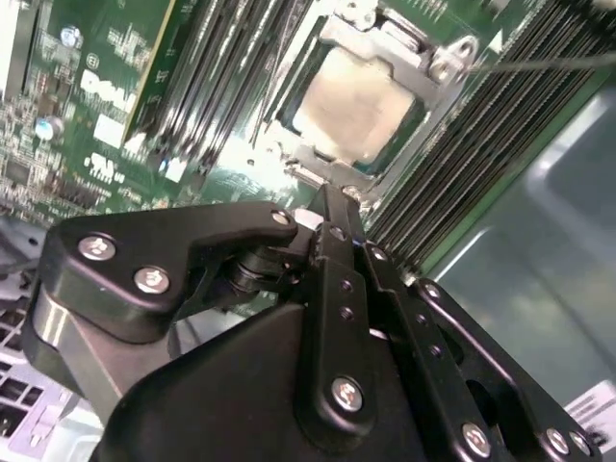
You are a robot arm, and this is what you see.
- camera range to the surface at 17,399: 20.2 centimeters.
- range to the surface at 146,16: 16.1 centimeters.
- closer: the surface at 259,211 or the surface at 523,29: The surface at 259,211.
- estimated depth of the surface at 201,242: 8.9 centimeters.
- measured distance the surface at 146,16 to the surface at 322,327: 15.7 centimeters.
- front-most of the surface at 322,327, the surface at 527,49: The surface at 322,327.
